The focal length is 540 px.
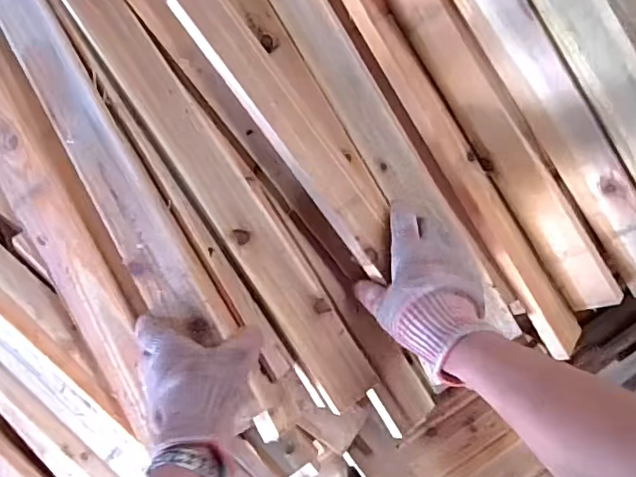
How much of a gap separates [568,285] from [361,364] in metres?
0.249

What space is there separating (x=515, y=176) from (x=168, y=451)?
1.401ft

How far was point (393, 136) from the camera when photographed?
565mm

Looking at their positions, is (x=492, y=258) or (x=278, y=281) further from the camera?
(x=492, y=258)

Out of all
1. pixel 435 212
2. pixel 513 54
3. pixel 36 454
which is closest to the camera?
pixel 513 54

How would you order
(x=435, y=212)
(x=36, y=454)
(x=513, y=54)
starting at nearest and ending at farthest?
(x=513, y=54) → (x=435, y=212) → (x=36, y=454)

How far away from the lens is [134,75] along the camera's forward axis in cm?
53.6

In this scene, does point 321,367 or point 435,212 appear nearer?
point 321,367

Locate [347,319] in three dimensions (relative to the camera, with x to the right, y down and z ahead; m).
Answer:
(0.030, 0.081, 0.554)

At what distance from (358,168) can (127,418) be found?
331 mm

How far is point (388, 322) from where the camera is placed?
0.479m

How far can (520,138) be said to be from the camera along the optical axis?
0.550 meters

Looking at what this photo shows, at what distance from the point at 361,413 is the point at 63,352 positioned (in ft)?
1.015

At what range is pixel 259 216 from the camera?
529 mm

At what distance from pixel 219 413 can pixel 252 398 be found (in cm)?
6.3

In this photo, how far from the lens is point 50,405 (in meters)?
0.580

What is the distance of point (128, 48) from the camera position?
0.541 m

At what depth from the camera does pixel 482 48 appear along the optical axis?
20.51 inches

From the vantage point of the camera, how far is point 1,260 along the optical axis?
0.558m

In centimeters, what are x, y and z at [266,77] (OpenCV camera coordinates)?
(-5.1, -15.9, 53.4)

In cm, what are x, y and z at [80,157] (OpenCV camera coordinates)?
(-22.5, -7.7, 51.3)

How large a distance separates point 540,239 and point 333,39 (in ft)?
1.007
